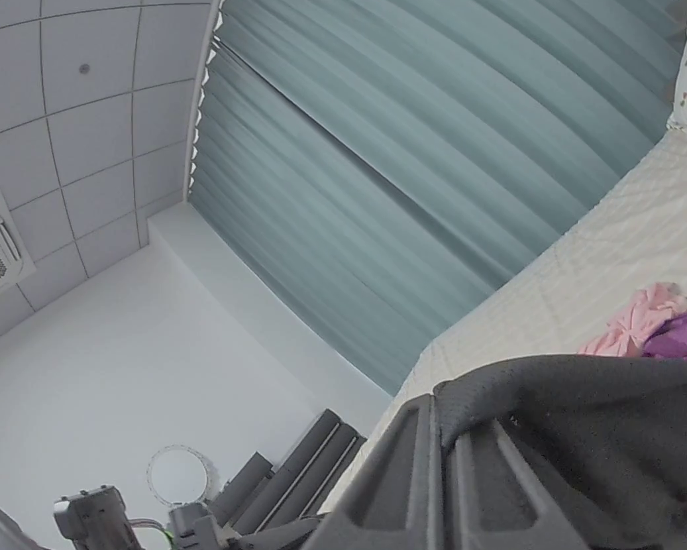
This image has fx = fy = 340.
The distance from the camera to pixel (296, 382) is 3.0 meters.
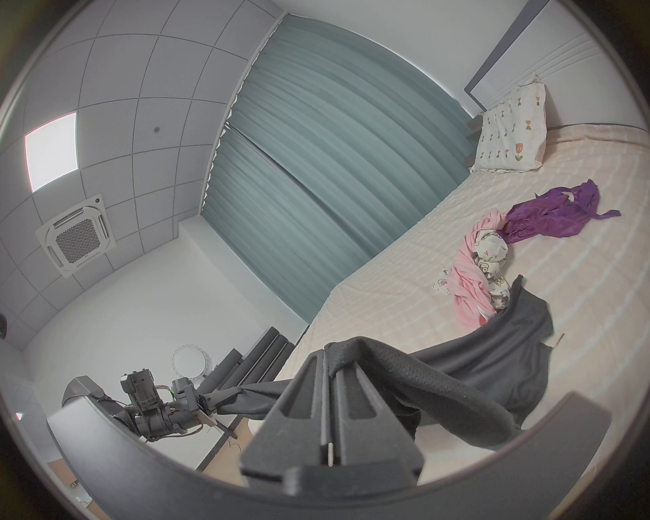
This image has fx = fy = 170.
The distance from the camera to pixel (300, 217) is 2.0 meters.
